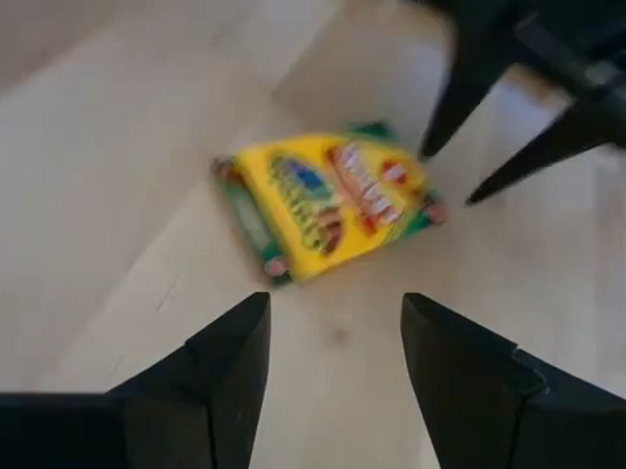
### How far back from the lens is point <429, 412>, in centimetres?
8.9 centimetres, roughly.

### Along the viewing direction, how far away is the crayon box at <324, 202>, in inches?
Close to 7.9 inches.

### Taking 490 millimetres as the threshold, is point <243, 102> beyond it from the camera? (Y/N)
N

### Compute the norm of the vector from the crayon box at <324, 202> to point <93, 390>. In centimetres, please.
About 12.3 centimetres.

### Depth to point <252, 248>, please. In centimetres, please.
It's about 19.6 centimetres away.

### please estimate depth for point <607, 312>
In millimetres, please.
Roughly 265 millimetres.

